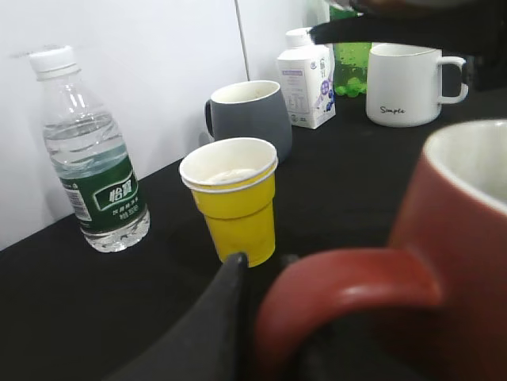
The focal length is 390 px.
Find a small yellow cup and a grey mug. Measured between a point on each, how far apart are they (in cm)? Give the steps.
Small yellow cup: pixel (233, 199), depth ≈ 27.0 cm
Grey mug: pixel (249, 119), depth ≈ 41.5 cm
Offset across the image ≈ 7.8 cm
Depth offset = 41.5 - 27.0 = 14.5 cm
Total distance = sqrt(offset across the image^2 + depth offset^2) = sqrt(7.8^2 + 14.5^2) = 16.5 cm
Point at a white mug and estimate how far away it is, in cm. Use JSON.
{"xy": [405, 82], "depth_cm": 46.3}
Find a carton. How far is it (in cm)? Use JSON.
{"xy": [306, 82], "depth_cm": 50.6}
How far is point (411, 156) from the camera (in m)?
0.415
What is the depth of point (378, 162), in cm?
41.6
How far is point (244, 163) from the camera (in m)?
0.319
